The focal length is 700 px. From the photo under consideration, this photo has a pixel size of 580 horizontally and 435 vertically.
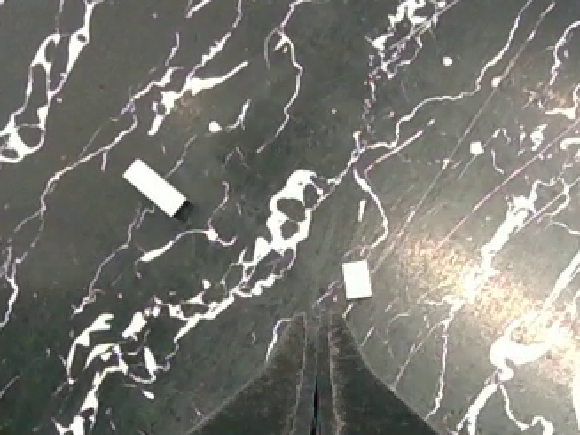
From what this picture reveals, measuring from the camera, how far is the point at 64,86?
1.298 ft

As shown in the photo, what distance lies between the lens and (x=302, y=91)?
36.8cm

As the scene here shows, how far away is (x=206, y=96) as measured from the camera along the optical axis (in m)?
0.378

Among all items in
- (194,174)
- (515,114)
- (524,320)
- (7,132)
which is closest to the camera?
(524,320)

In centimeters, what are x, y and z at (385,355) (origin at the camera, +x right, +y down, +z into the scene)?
(4.6, 6.7, 33.1)

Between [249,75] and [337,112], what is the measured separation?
5.3 cm

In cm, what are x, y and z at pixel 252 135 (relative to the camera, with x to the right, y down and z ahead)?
(-1.9, -4.3, 36.8)

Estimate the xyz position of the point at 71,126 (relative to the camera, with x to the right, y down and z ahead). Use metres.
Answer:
(-0.119, -0.049, 0.389)

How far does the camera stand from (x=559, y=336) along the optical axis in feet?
1.042

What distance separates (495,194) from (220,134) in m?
0.145

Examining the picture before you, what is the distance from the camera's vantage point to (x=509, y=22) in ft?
1.164

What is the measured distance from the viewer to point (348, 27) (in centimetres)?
37.1

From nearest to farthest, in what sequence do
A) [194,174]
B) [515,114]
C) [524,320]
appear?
[524,320] < [515,114] < [194,174]

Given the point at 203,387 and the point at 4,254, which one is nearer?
the point at 203,387

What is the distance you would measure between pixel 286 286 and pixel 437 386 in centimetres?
8.8

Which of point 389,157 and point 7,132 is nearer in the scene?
point 389,157

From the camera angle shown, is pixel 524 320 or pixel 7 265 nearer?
pixel 524 320

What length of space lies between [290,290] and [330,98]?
4.01 inches

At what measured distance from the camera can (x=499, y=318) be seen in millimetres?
325

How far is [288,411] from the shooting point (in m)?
0.091

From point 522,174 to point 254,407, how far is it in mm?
276

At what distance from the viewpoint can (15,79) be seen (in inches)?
15.86

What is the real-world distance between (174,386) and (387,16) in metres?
0.220
